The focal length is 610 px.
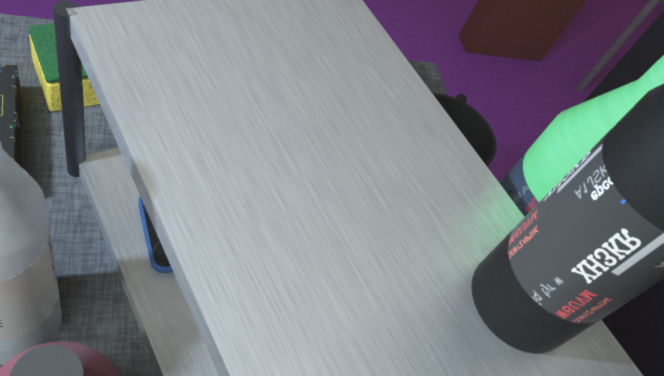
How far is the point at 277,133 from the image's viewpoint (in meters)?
0.358

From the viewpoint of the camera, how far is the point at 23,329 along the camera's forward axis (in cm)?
36.6

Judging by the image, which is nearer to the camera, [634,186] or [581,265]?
[634,186]

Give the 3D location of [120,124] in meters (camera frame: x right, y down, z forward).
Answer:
(-0.113, -0.034, 0.330)

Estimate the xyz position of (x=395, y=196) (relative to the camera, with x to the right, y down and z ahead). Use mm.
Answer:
(36, 5, 356)

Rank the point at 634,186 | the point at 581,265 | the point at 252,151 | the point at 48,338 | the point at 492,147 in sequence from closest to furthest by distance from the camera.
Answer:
the point at 634,186 < the point at 581,265 < the point at 252,151 < the point at 48,338 < the point at 492,147

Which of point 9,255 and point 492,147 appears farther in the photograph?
point 492,147

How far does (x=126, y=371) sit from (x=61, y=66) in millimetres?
206

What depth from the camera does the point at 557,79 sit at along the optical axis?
7.158 feet

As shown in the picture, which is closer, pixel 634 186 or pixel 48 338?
pixel 634 186

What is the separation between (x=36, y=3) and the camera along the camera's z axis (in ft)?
5.533

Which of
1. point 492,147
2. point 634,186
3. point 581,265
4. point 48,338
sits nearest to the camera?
point 634,186

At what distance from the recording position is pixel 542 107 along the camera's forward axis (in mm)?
2061

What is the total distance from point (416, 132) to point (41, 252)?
0.229 meters

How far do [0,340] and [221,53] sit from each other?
217mm

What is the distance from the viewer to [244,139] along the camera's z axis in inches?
13.71

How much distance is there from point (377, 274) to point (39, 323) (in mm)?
212

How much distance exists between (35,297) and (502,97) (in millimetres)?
1870

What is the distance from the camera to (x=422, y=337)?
0.307m

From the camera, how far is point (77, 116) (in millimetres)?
435

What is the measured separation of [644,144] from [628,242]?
41mm

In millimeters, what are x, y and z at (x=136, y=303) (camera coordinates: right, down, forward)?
(-136, 80, 426)

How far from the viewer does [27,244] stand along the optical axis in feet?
1.001
